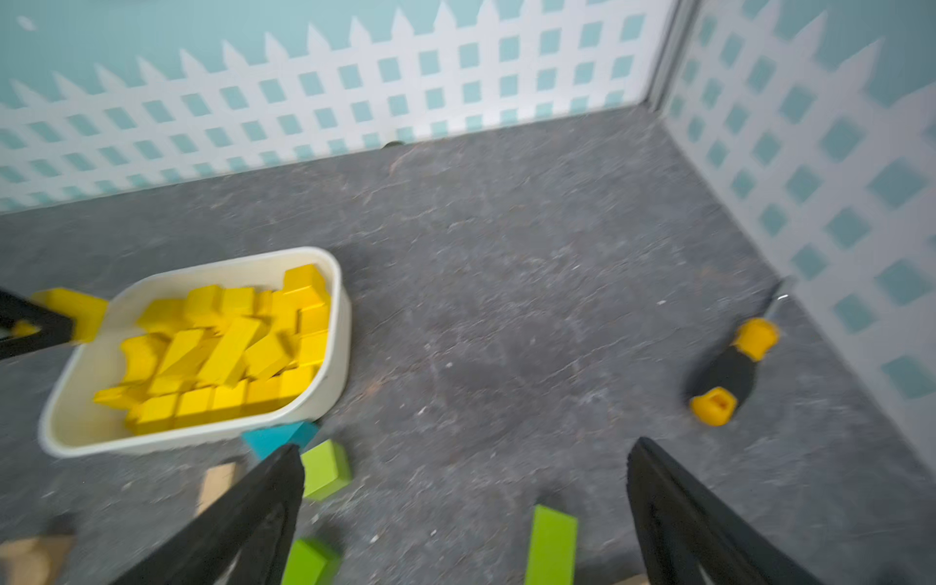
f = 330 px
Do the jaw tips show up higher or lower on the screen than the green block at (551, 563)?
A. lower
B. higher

B

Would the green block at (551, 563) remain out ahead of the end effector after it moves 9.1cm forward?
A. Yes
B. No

B

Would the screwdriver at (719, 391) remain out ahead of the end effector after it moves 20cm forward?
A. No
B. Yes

A

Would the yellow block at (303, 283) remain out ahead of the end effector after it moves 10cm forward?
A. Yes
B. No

A

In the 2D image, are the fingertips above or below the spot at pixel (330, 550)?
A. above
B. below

A

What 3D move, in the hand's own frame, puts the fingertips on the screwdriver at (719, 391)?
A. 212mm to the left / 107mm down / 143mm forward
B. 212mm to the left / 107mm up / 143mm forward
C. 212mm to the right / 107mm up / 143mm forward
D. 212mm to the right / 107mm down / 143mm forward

D

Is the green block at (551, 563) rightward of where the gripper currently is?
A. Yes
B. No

A

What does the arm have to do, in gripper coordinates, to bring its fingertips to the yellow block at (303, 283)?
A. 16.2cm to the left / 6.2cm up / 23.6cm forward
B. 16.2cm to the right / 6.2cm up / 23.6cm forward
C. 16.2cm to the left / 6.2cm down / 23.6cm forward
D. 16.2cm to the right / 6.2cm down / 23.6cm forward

C

